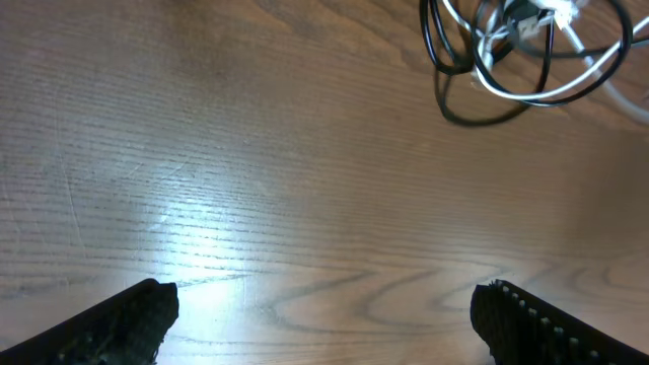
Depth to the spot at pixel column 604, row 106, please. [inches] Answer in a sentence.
The camera is 13.1 in from the spot at pixel column 604, row 106.
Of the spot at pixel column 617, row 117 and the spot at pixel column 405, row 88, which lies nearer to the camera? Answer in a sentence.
The spot at pixel column 405, row 88 is in front.
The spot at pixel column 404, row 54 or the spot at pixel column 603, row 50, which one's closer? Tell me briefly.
The spot at pixel column 404, row 54, it seems.
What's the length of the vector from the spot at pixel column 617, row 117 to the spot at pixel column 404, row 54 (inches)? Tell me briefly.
Just about 10.9 in.
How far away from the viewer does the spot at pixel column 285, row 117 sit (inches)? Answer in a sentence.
I'd estimate 8.7 in.
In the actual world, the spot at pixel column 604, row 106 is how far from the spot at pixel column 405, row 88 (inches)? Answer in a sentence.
That's roughly 9.5 in.
